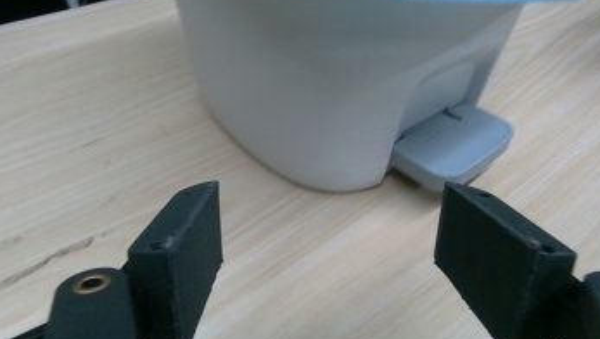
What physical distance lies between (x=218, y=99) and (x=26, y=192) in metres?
0.124

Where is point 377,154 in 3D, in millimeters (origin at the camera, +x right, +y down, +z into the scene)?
(40, -7, 195)

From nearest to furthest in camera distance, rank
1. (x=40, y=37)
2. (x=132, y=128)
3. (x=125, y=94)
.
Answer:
(x=132, y=128), (x=125, y=94), (x=40, y=37)

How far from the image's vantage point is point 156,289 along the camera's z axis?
6.8 cm

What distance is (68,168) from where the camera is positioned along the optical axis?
23.0cm

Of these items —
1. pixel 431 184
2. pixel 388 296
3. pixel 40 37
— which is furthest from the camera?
pixel 40 37

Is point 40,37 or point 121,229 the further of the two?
point 40,37

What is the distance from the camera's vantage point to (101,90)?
0.965 feet

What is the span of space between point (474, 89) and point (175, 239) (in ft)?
0.679

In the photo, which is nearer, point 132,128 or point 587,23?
point 132,128

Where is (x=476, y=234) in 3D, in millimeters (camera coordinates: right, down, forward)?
(40, 15, 85)

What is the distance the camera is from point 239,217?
202 millimetres

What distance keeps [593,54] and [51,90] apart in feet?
1.505

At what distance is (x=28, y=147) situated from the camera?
0.803 ft

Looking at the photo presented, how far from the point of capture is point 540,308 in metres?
0.069

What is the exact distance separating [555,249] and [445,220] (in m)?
0.033

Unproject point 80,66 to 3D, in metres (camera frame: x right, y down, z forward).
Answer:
(-0.189, -0.088, 0.323)

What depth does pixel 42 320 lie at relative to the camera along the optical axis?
0.160 metres

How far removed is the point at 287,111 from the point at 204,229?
0.360 ft

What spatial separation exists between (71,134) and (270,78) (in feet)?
0.529

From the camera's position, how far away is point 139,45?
0.352 m

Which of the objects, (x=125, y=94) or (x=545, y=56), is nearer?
(x=125, y=94)

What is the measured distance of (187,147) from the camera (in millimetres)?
245
